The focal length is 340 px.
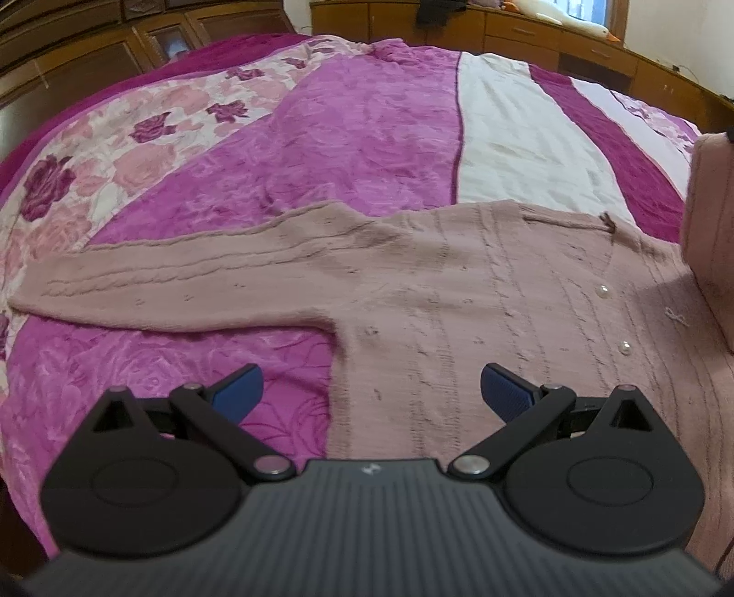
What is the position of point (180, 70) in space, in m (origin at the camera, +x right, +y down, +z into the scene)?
(-0.451, -0.500, 0.589)

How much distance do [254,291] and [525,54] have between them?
2361 mm

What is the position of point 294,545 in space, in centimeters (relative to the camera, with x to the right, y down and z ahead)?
(-1.2, 4.0, 3.9)

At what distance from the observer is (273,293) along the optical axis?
26.6 cm

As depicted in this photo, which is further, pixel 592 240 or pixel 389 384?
pixel 592 240

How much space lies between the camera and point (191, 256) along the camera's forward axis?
302 mm

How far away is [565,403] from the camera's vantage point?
7.7cm

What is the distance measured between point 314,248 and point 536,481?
276 mm

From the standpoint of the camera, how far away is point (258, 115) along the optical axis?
58.5 cm

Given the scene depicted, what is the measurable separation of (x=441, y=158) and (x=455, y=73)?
658 millimetres

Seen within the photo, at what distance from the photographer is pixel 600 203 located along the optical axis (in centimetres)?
40.8

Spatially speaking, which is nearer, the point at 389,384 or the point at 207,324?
the point at 389,384

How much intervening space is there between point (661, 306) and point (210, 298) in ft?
1.46

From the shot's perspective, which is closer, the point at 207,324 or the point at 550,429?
the point at 550,429

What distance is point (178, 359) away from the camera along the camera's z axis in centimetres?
22.9

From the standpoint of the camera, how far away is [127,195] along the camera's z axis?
1.220 feet

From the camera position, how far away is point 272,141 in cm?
49.6

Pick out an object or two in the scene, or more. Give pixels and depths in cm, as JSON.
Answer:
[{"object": "dusty-pink knit cardigan", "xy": [459, 294], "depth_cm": 27.5}]
